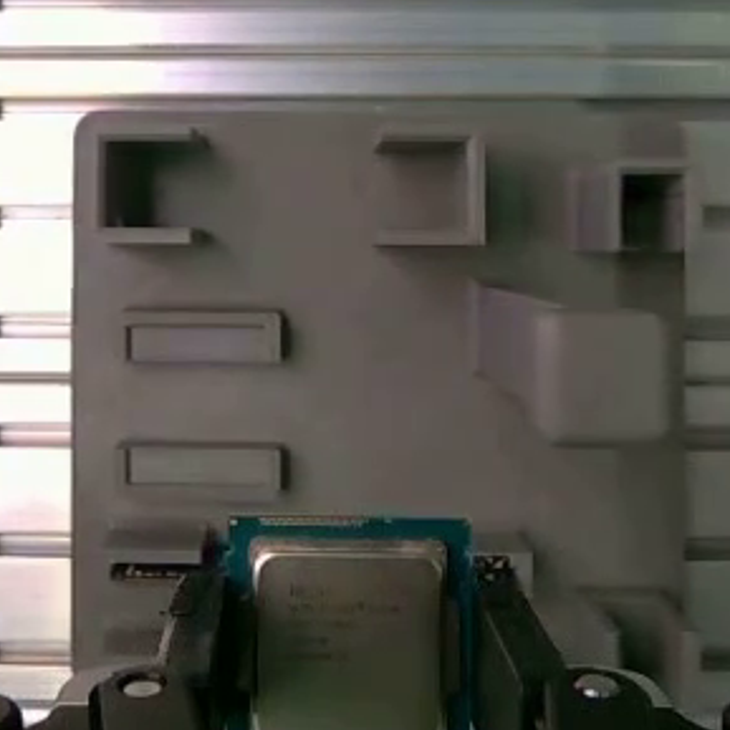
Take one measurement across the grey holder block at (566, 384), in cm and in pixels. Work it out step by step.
Real size: about 2.9 cm
Edges: (556, 444), (579, 312)
Size in pixels = sqrt((579 - 556)^2 + (444 - 312)^2) = 134 px
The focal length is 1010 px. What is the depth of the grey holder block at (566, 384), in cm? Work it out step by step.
Depth = focal length * real size / size in pixels = 1010 * 2.9 / 134 = 21.9 cm
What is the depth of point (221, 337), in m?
0.349
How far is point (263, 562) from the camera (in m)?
0.150
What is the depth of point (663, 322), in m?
0.218
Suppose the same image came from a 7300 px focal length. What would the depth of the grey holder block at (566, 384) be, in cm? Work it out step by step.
Depth = focal length * real size / size in pixels = 7300 * 2.9 / 134 = 158.0 cm
